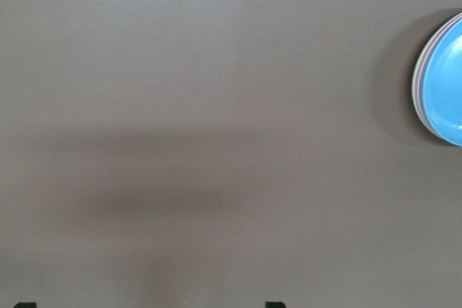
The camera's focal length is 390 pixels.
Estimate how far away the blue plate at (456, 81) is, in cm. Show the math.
Physical span ≈ 17.7 cm
Edge pixels: (456, 23), (456, 144)
Apparent span = 144 - 23 = 121 px
Depth = focal length * physical span / apparent span = 390 * 17.7 / 121 = 57.0 cm
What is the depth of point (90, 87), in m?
0.553
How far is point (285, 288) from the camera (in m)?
0.671
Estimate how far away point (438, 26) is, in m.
0.544
